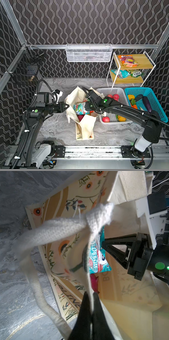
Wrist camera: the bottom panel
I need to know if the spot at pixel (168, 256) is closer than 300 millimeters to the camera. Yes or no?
Yes
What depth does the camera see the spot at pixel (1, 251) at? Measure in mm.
About 259 millimeters.
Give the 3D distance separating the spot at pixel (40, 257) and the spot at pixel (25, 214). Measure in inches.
Close to 5.2 inches.
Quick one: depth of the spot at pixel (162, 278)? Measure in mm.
Its depth is about 174 millimeters.
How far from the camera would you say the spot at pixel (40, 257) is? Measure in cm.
The spot at pixel (40, 257) sits about 30.7 centimeters away.
